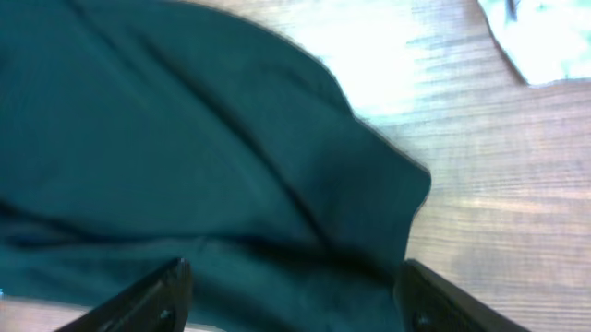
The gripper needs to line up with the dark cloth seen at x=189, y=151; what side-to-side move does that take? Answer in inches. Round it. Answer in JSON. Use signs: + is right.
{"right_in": -4}

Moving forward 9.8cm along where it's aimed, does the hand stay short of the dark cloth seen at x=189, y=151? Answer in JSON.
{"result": true}

